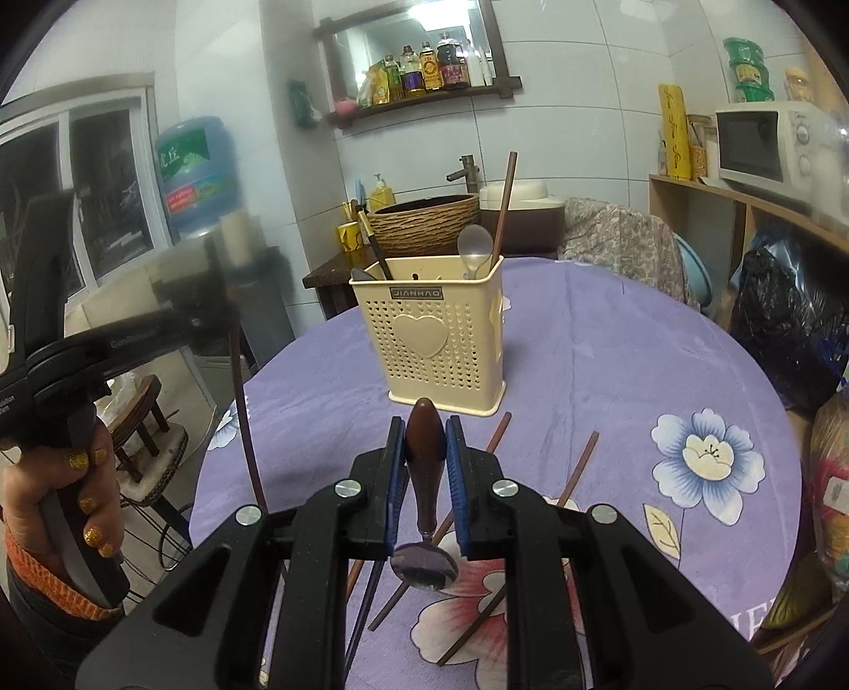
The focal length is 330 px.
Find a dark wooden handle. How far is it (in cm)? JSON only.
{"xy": [425, 434], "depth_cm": 11.4}
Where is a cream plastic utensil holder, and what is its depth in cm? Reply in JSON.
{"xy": [434, 324], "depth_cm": 29.9}
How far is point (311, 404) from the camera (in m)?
0.406
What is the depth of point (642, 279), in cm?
75.5
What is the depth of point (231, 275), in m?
0.875
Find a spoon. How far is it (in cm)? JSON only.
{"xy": [476, 240], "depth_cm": 30.6}
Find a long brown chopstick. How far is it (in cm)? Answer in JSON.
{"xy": [484, 614], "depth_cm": 16.5}
